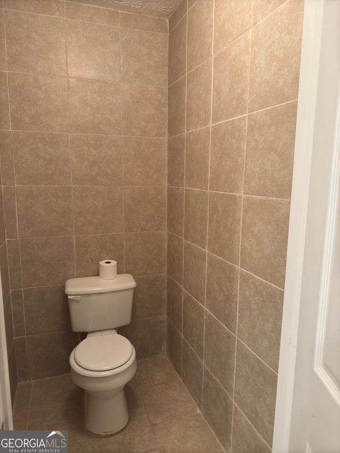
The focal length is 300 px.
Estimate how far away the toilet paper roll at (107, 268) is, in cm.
201.0
